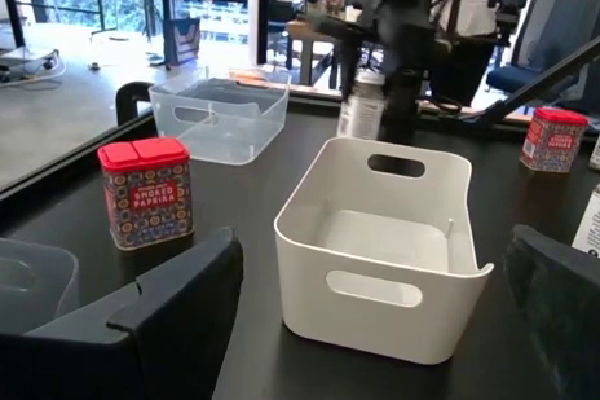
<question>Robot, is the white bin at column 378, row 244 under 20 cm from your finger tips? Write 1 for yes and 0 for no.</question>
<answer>0</answer>
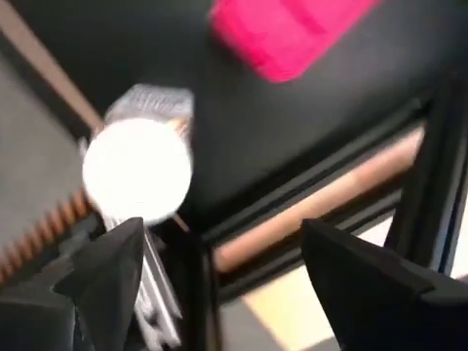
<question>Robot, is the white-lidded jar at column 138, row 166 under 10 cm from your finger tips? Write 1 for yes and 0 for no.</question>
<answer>1</answer>
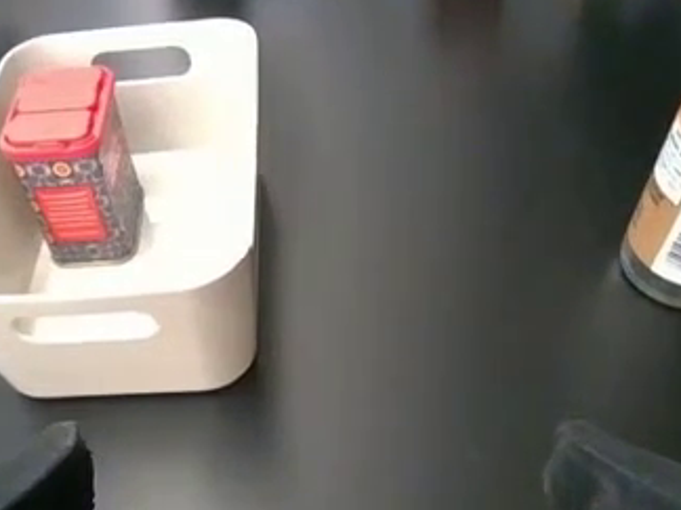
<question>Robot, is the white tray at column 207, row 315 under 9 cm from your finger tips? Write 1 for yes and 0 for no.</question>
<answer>0</answer>
